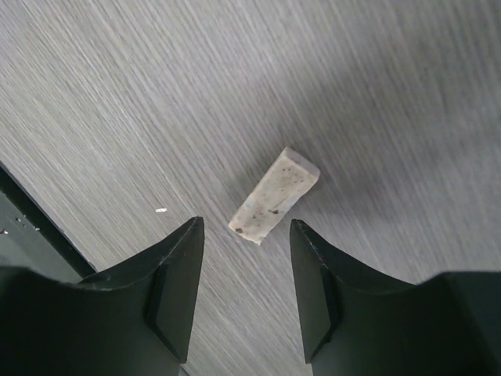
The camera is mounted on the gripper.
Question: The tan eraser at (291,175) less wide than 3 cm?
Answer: Yes.

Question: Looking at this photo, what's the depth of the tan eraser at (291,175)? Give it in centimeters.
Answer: The tan eraser at (291,175) sits about 14.3 cm away.

